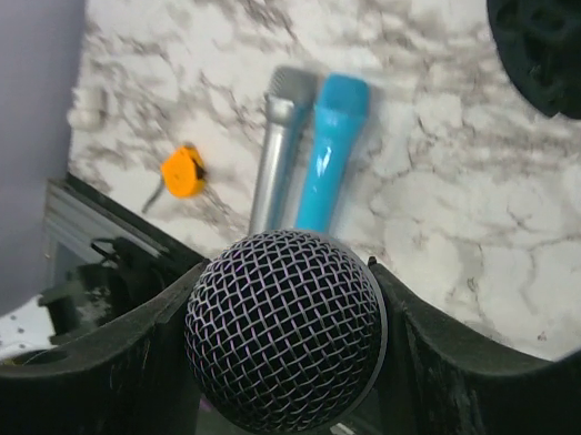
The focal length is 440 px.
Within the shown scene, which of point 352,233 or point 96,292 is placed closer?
point 352,233

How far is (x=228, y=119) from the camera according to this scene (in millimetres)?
514

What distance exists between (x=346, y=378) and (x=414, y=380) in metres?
0.023

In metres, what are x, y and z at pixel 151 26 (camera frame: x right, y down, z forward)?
(-0.178, -0.247, 0.564)

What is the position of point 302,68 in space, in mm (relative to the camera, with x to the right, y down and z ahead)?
(13, -155, 450)

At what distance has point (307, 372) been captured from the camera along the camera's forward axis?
0.100 meters

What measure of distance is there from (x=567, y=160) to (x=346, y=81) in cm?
19.2

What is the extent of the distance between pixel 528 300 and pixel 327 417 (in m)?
0.320

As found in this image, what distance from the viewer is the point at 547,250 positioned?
13.66 inches

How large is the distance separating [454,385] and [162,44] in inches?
23.00

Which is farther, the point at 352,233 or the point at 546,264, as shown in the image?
the point at 352,233

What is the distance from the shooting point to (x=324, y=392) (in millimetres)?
102

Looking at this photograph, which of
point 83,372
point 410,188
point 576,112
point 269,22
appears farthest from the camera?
point 269,22

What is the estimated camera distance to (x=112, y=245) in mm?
665

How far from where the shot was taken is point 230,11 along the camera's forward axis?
491 mm

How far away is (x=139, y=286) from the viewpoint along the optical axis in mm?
568

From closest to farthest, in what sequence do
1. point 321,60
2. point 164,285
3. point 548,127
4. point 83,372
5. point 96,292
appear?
point 83,372, point 548,127, point 321,60, point 96,292, point 164,285

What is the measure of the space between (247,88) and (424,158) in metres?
0.219

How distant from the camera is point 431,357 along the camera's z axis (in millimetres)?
73

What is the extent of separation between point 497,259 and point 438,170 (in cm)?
9.3

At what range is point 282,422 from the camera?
0.104 m

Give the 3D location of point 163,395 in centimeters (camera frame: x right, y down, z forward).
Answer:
(-2.7, 3.8, 9.5)

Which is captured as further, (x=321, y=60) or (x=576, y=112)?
(x=321, y=60)
